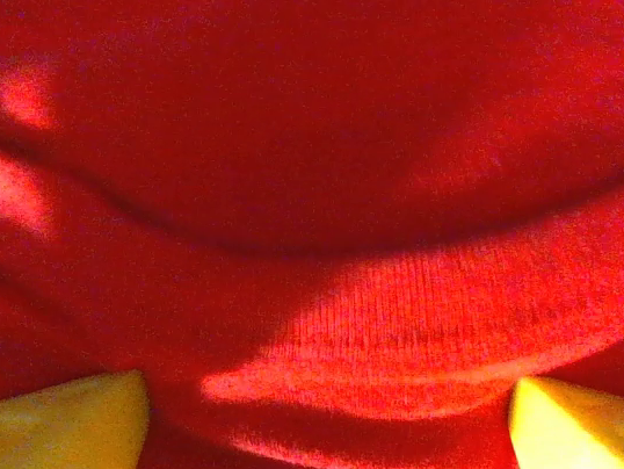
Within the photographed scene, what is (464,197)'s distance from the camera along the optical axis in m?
0.085

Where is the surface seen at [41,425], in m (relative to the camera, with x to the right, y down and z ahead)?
(-0.041, 0.029, 0.069)

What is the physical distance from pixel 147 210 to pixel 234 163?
1.9 cm

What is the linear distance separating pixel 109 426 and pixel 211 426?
2.0cm

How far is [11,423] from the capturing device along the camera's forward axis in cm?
7.2

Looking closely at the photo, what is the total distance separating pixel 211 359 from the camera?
3.26 inches

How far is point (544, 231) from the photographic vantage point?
0.275ft

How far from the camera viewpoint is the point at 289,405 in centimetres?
8.9

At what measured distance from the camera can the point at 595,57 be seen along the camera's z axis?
0.082 meters

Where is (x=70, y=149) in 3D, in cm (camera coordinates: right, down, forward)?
(-4.5, -1.6, 8.4)

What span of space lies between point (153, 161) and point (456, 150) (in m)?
0.057

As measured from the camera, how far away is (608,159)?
0.275 ft

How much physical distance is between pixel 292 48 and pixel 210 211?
34 millimetres

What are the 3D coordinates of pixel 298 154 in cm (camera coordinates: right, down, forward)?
(-0.2, -1.5, 8.6)

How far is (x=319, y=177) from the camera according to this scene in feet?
0.282

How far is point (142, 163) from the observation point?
85 millimetres

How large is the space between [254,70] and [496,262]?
58mm
